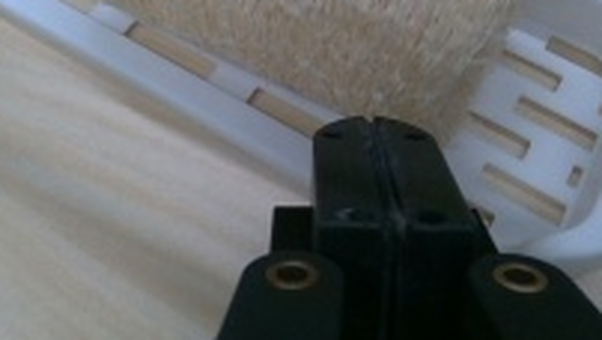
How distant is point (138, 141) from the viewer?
0.431 ft

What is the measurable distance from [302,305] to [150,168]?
7.2 cm

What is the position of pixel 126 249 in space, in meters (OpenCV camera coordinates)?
(-0.033, 0.015, 0.123)

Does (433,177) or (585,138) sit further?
(585,138)

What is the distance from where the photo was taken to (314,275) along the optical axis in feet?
0.228

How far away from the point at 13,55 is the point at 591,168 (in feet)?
0.400

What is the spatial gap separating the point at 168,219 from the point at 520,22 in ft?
0.281

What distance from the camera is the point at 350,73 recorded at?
92mm

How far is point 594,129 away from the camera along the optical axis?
0.432ft

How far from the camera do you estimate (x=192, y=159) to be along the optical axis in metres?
0.130

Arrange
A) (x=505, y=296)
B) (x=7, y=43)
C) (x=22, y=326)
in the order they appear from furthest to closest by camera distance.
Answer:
(x=7, y=43) > (x=22, y=326) > (x=505, y=296)

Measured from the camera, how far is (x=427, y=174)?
0.082m

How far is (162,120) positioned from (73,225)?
0.088 ft

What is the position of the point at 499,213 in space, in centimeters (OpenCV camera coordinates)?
(3.8, 0.8, 12.5)

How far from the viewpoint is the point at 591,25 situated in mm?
133

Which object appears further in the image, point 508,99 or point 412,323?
point 508,99

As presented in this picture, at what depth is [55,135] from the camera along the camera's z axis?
132mm

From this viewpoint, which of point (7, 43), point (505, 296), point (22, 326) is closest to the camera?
point (505, 296)

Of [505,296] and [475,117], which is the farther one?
[475,117]

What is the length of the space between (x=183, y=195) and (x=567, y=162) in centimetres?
7.6

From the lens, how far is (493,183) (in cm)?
12.7

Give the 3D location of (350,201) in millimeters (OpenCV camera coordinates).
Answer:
(6, 4, 78)
